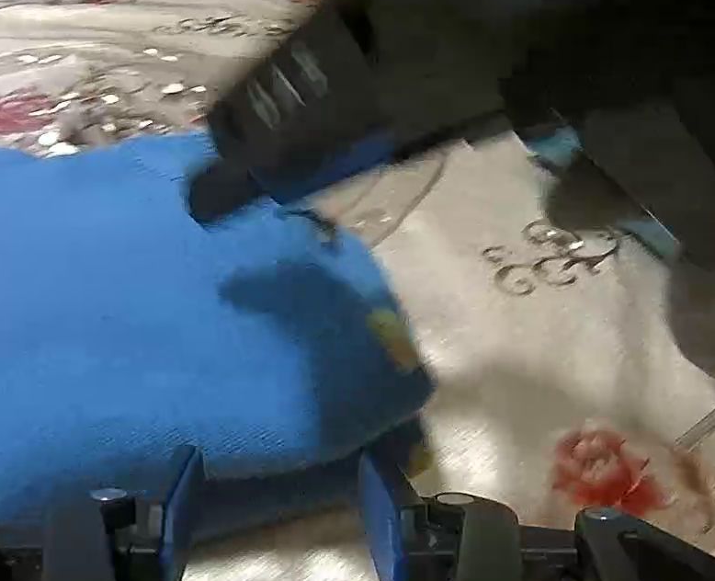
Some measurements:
> 23 cm: is point (28, 68) farther than that from the camera? (yes/no)
yes
> What's the depth of point (537, 171) in this frame (cm)?
around 43.5 cm
> the depth at point (660, 275) (cm)?
around 36.3 cm
> Please compare point (471, 359) and point (522, 473) and say which is nearer to the camera.
point (522, 473)
